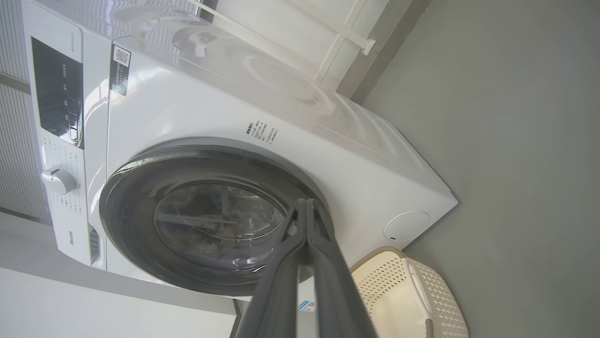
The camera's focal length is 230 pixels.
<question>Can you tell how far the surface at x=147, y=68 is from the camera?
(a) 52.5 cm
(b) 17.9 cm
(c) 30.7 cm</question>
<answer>c</answer>
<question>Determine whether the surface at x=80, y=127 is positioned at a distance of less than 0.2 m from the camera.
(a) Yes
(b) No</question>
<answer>b</answer>
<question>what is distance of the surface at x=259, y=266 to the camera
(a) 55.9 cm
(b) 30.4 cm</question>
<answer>a</answer>
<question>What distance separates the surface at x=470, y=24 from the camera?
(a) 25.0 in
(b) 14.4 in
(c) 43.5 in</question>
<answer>a</answer>
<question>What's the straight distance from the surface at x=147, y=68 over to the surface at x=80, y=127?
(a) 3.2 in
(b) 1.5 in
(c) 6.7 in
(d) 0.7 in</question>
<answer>c</answer>
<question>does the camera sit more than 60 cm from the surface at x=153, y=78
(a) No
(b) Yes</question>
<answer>a</answer>
